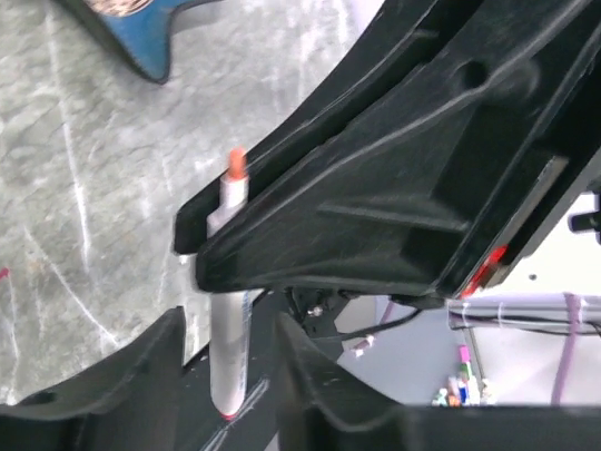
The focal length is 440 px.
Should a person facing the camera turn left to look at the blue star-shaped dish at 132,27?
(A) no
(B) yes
(A) no
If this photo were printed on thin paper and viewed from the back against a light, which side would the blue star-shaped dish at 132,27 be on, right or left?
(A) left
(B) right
(B) right
